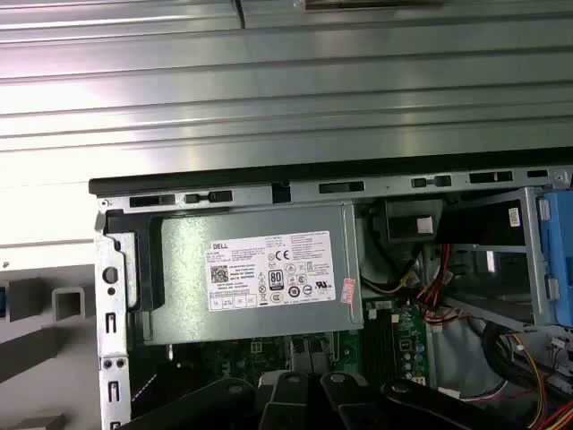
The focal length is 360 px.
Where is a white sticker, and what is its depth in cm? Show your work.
Pixel: (283, 269)
Opposite edges: (206, 276), (331, 265)
Span in pixels = √((331 − 206)² + (276 − 265)²) = 125 px
Actual span ≈ 7.6 cm
Distance = focal length × actual span ÷ span in pixels = 360 × 7.6 ÷ 125 = 21.9 cm
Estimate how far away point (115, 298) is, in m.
0.199
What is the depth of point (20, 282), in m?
0.336
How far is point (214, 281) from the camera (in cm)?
21.5
